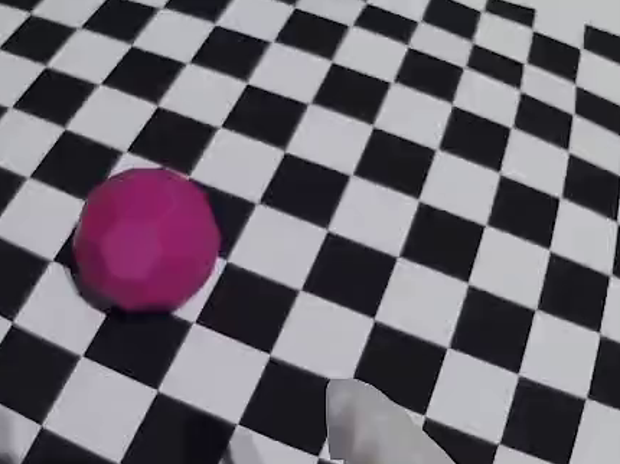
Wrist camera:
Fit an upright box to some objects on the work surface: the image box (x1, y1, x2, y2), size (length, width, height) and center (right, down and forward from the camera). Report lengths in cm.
1. magenta faceted ball: [74, 169, 219, 311], [3.2, 2.7, 3.1], [-3.7, 0.6, 18.0] cm

